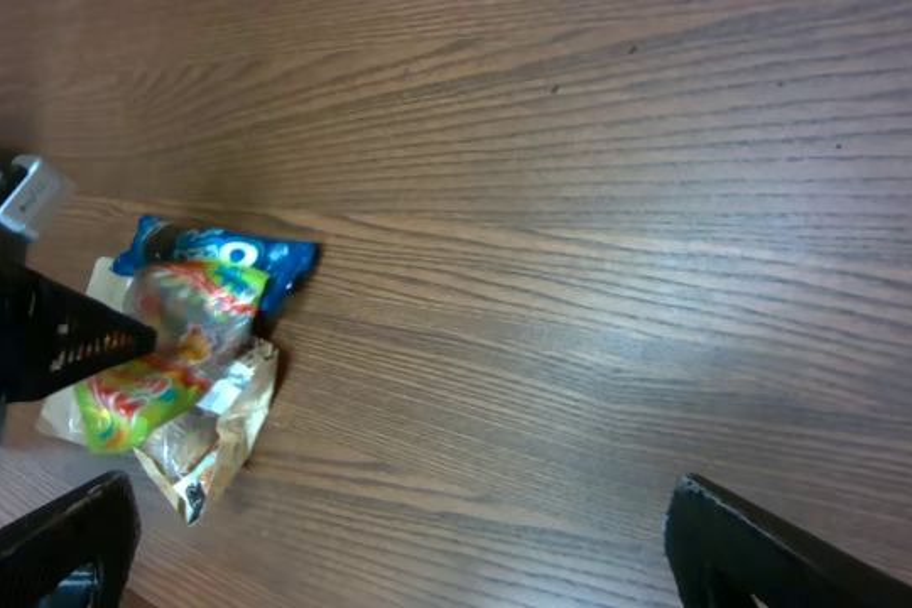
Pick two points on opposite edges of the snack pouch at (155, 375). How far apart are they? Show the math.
Physical size ≈ 14.2 cm
Opposite edges: (113, 452), (217, 262)
Apparent size = √((217 - 113)² + (452 - 262)²) = 217 px
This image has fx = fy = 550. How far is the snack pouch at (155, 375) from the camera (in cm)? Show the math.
Depth = focal length × physical size / apparent size = 550 × 14.2 / 217 = 36.0 cm
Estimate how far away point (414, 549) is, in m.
0.354
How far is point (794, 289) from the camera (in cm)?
26.5
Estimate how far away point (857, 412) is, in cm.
25.1
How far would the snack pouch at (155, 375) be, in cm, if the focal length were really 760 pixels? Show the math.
Depth = focal length × physical size / apparent size = 760 × 14.2 / 217 = 49.7 cm
